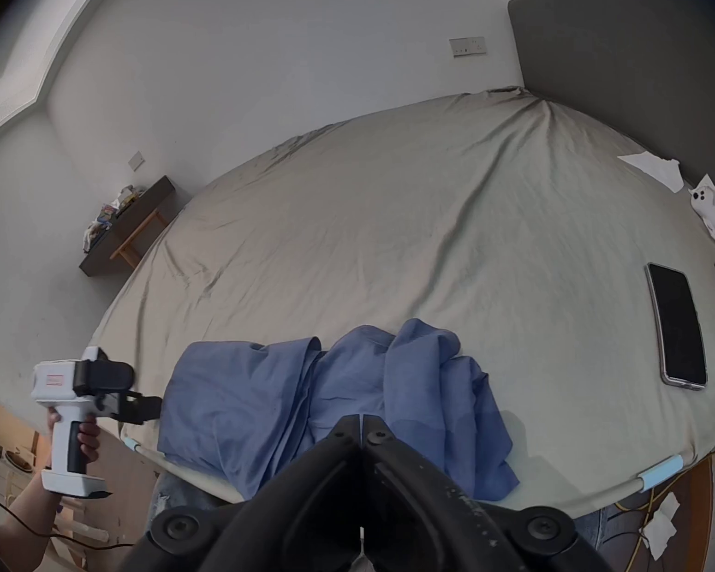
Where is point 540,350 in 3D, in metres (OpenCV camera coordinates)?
(0.170, 0.058, 0.199)

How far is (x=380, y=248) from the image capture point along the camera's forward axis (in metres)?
0.37

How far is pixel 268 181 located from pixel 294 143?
48.0 centimetres

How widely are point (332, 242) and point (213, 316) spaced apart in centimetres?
24.3

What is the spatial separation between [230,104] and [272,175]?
0.77m

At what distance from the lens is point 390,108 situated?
114.2cm

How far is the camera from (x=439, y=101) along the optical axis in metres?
0.99

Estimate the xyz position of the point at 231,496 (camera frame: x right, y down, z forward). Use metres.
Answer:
(-0.135, 0.215, 0.192)

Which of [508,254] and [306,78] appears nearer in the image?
[508,254]

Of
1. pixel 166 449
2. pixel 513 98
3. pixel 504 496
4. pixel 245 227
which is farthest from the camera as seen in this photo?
pixel 513 98

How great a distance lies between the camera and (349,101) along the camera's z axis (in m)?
1.14

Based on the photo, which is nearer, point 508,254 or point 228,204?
point 508,254

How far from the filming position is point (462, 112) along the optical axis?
0.76 m

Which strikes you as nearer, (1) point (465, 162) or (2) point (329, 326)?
(2) point (329, 326)

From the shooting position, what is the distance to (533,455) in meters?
0.14

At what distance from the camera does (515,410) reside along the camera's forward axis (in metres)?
0.17

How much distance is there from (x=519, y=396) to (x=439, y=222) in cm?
26.6

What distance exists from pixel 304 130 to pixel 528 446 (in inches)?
60.90

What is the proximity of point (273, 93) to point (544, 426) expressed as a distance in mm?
1602

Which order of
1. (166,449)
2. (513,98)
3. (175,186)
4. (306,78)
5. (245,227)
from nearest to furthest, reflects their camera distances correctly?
(166,449), (245,227), (513,98), (306,78), (175,186)

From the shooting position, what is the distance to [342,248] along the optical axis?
0.41 m

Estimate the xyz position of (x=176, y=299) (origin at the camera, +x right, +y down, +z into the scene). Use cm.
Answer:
(-42.6, 2.4, 52.5)

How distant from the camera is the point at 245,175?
1.12 meters
